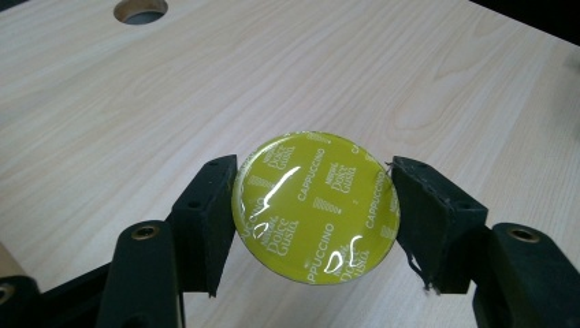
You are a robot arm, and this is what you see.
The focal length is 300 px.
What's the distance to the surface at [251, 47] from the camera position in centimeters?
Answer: 26.3
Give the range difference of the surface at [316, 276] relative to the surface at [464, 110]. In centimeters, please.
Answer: -16.6
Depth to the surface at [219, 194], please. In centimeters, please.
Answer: 7.7
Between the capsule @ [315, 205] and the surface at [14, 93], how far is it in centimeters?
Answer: 26.7
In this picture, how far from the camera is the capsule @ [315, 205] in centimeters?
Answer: 8.0
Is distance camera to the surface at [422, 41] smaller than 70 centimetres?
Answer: yes
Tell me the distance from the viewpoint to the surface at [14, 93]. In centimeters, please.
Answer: 22.3
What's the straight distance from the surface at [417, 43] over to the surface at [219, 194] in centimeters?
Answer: 27.5
